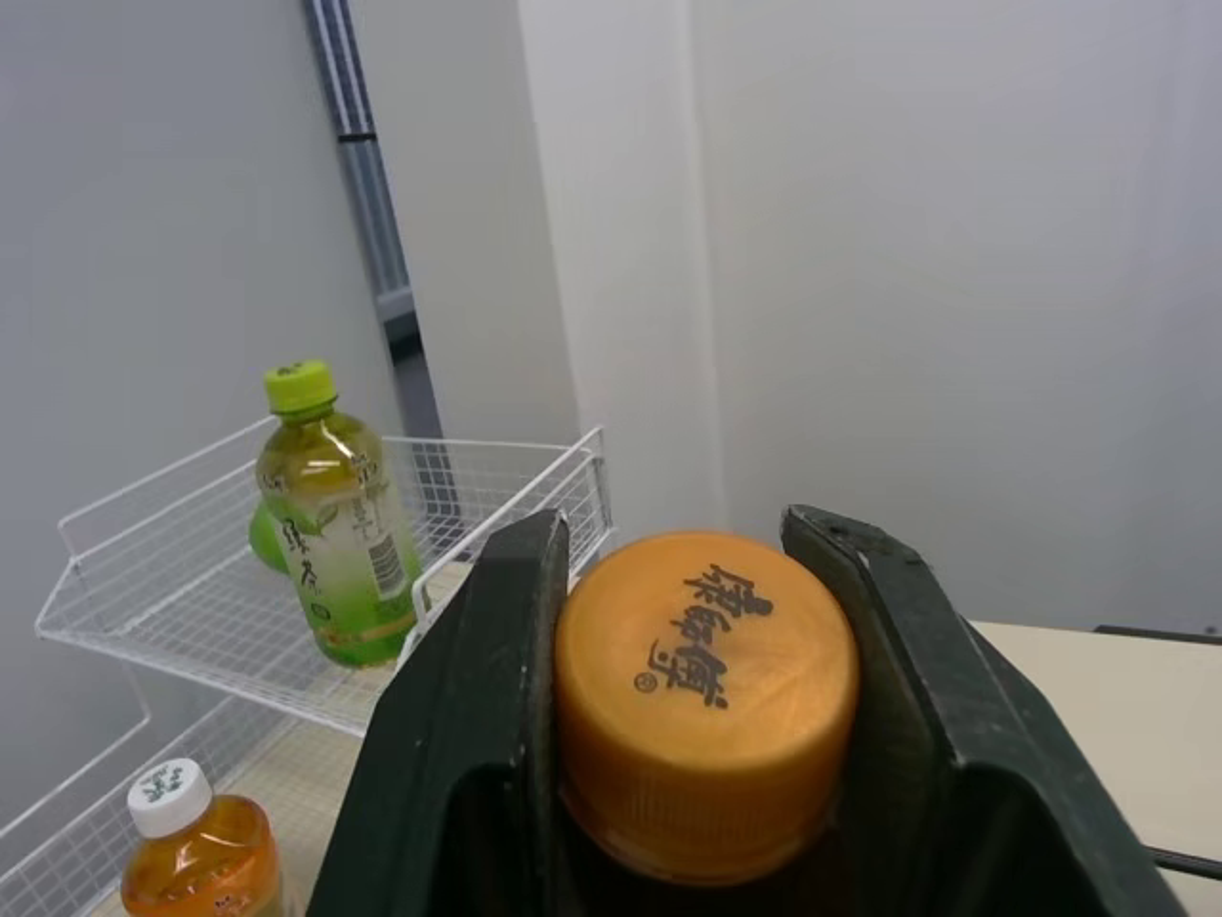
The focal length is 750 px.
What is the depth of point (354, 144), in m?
0.82
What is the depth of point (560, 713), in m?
0.07
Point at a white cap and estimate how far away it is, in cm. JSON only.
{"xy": [168, 799], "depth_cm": 30.9}
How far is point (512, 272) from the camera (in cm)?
81.2
